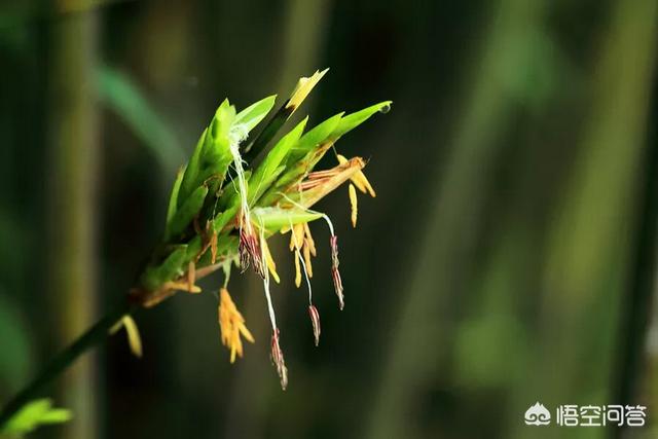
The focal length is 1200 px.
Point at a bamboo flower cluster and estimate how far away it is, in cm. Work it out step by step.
Position in the image: (252, 209)
Edge pixels: (138, 344), (323, 73)
Apparent size = √((323 − 138)² + (344 − 73)²) = 328 px
Actual size ≈ 4.3 cm
Distance = focal length × actual size / apparent size = 1200 × 4.3 / 328 = 15.7 cm
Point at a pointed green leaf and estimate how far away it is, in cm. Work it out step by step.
Position in the image: (273, 160)
Edge pixels: (249, 198), (305, 117)
Apparent size = √((305 − 249)² + (198 − 117)²) = 98 px
Actual size ≈ 1.2 cm
Distance = focal length × actual size / apparent size = 1200 × 1.2 / 98 = 14.7 cm
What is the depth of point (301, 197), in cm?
15.6
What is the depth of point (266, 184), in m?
0.15
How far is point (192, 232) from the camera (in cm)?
15.5
